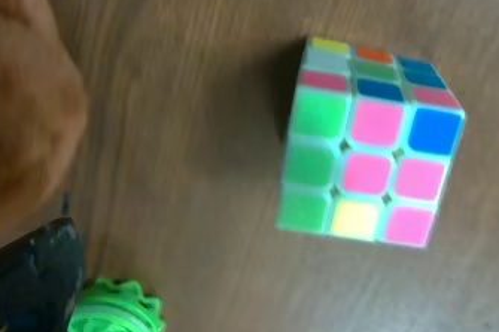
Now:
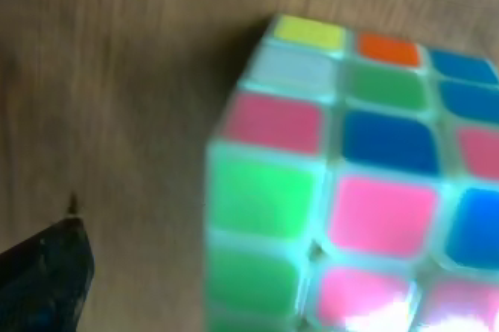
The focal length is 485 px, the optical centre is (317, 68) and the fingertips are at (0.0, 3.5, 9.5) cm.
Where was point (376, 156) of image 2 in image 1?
[374, 93]
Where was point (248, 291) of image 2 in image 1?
[307, 170]
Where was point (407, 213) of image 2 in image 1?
[389, 119]
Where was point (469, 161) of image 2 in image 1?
[418, 98]
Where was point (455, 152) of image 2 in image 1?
[411, 95]
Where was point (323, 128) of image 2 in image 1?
[348, 84]
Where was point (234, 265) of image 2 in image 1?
[302, 154]
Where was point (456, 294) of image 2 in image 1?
[412, 167]
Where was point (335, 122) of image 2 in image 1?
[353, 82]
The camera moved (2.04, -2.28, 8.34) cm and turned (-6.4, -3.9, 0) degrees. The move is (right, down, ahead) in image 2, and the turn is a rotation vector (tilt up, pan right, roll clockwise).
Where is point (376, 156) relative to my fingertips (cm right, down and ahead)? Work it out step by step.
Same point in image 1: (374, 93)
Lens distortion: small
Corrected for the turn = (374, 93) rotated by (6.4, 3.9, 0) degrees = (408, 39)
Disparity in y = 39 - 156 = -117 px
Pixels from centre = 39 - 68 = -29 px
Depth = (focal length × move down - pixels from centre × move ahead) / disparity = (485 × (-2.28) - (-29) × 8.34) / (-117) = (-1105.8 - (-241.86)) / (-117) = -863.94 / (-117) = 7.4 cm
Right of the camera = (x - centre x) × depth / focal length = (376 - 317) × 7.4 / 485 = 0.9 cm
Down from the camera = (y - centre y) × depth / focal length = (156 - 68) × 7.4 / 485 = 1.3 cm
From the fingertips = (right, down, depth) - fingertips = (0.9, 1.3, 7.4) - (0.0, 3.5, 9.5) = (0.9, -2.2, -2.1) cm
Between the fingers? no
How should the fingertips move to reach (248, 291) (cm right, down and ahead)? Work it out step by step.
Same point in image 1: (307, 170)
Lens distortion: small
Corrected for the turn = (307, 170) rotated by (6.4, 3.9, 0) degrees = (340, 115)
Disparity in y = 115 - 291 = -176 px
Pixels from centre = 115 - 68 = 47 px
Depth = (focal length × move down - pixels from centre × move ahead) / disparity = (485 × (-2.28) - 47 × 8.34) / (-176) = (-1105.8 - 391.98) / (-176) = -1497.78 / (-176) = 8.5 cm
Right of the camera = (x - centre x) × depth / focal length = (248 - 317) × 8.5 / 485 = -1.2 cm
Down from the camera = (y - centre y) × depth / focal length = (291 - 68) × 8.5 / 485 = 3.9 cm
From the fingertips = (right, down, depth) - fingertips = (-1.2, 3.9, 8.5) - (0.0, 3.5, 9.5) = (-1.2, 0.4, -1.0) cm
Between the fingers? yes
